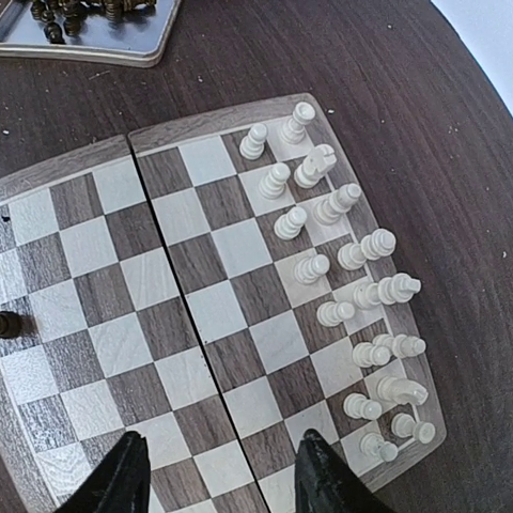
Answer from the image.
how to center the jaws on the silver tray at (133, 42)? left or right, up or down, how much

left: 7.4 centimeters, then up: 14.5 centimeters

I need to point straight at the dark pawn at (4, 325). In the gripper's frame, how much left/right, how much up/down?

left: 12.0 centimeters, then down: 2.0 centimeters

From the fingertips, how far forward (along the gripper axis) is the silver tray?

25.8 centimeters

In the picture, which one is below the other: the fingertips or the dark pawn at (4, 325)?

the fingertips

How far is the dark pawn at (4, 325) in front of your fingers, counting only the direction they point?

8.3 centimeters

